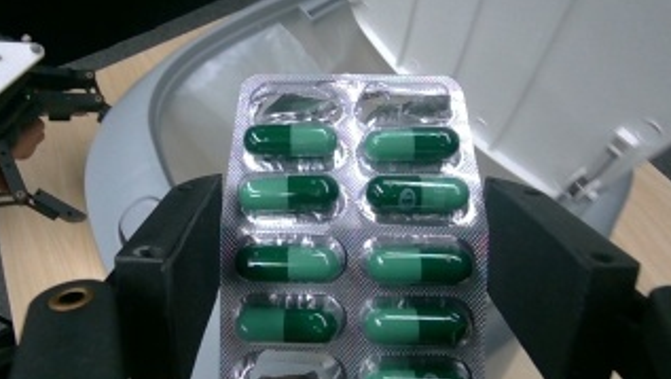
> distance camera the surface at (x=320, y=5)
23.0 cm
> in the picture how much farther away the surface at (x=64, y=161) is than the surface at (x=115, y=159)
29.6 cm
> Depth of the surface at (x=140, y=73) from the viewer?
53.9 cm
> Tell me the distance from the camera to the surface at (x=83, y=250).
43.1 cm
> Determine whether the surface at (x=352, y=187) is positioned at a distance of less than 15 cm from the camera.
yes
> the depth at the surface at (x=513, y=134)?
19.4 cm
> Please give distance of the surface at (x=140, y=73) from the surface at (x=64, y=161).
13.9 cm
